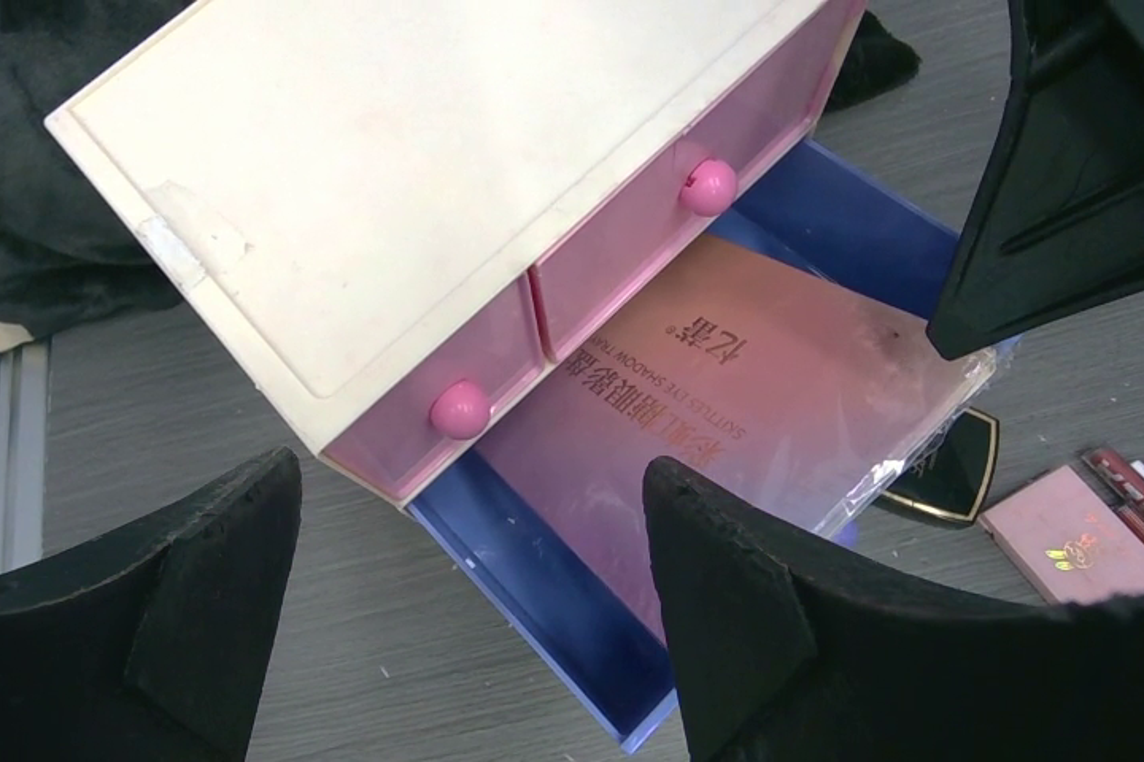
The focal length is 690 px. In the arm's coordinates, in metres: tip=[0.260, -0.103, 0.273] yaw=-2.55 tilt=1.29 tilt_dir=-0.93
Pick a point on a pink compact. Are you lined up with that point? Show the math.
Pink compact: at (1068, 532)
Spot straight below the gripper: (479, 491)
Offset right in the picture ≈ 0.266 m
Offset up in the picture ≈ 0.027 m (measured in the arm's xy plane; from this camera angle, the point appears below the landing spot)
Picture right, in the arm's axes = (cos(yaw), sin(yaw)) = (cos(-2.55), sin(-2.55)) = (-0.830, -0.558)
Picture up, in the arm's axes = (-sin(yaw), cos(yaw)) = (0.558, -0.830)
Move = offset right * picture right + offset up * picture up = 0.266 * (-0.830, -0.558) + 0.027 * (0.558, -0.830) = (-0.206, -0.171) m
Goal = tip + move = (0.260, -0.103) + (-0.206, -0.171) = (0.054, -0.274) m
Distance to move = sqrt((-0.206)^2 + (-0.171)^2) = 0.268 m
Lined up (within 0.02 m)? 0.268 >= 0.02, so no
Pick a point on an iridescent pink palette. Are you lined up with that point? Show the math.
Iridescent pink palette: at (758, 383)
Spot straight below the gripper: (479, 491)
Offset right in the picture ≈ 0.093 m
Offset up in the picture ≈ 0.062 m
Picture right, in the arm's axes = (cos(yaw), sin(yaw)) = (cos(-2.55), sin(-2.55)) = (-0.830, -0.558)
Picture up, in the arm's axes = (-sin(yaw), cos(yaw)) = (0.558, -0.830)
Move = offset right * picture right + offset up * picture up = 0.093 * (-0.830, -0.558) + 0.062 * (0.558, -0.830) = (-0.043, -0.103) m
Goal = tip + move = (0.260, -0.103) + (-0.043, -0.103) = (0.217, -0.206) m
Distance to move = sqrt((-0.043)^2 + (-0.103)^2) = 0.112 m
Lined up (within 0.02 m)? 0.112 >= 0.02, so no
